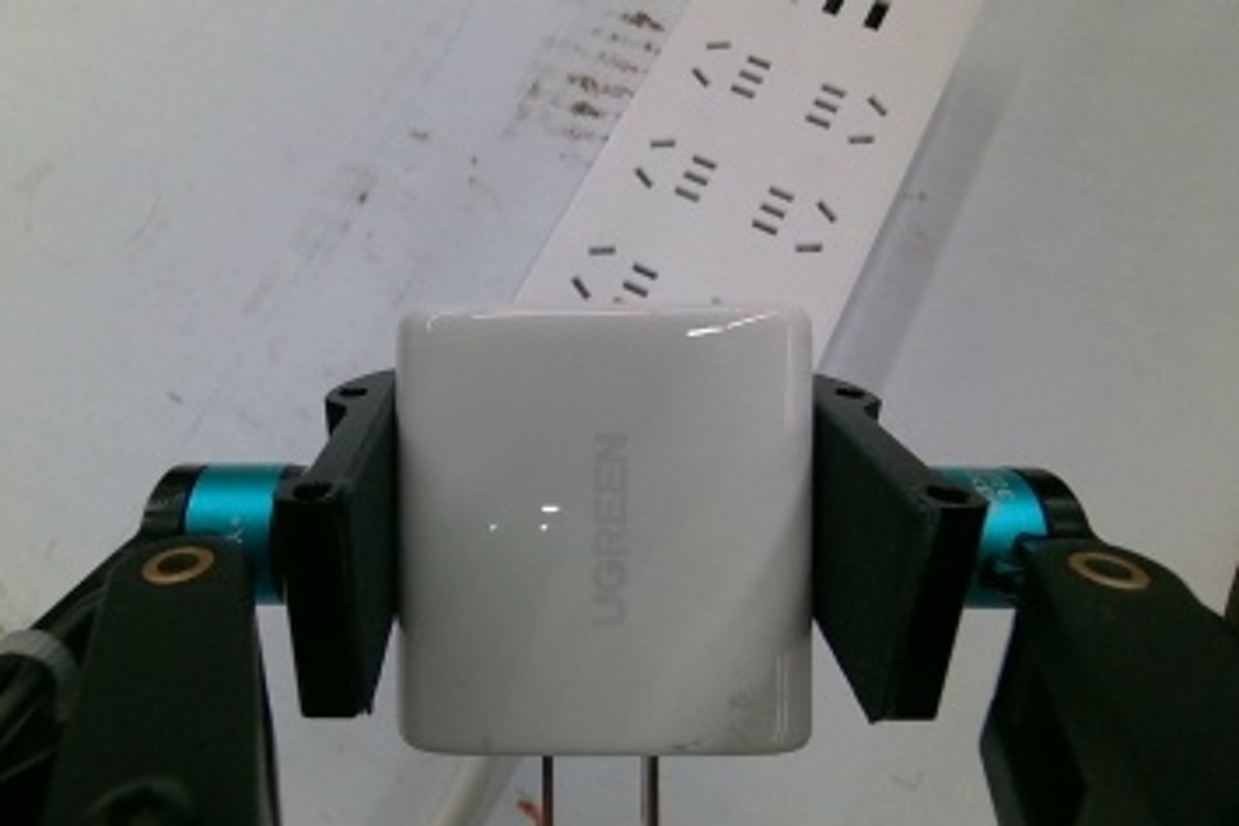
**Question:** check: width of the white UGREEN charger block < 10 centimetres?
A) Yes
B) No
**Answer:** A

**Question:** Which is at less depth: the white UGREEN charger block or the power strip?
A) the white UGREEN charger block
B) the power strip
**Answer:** A

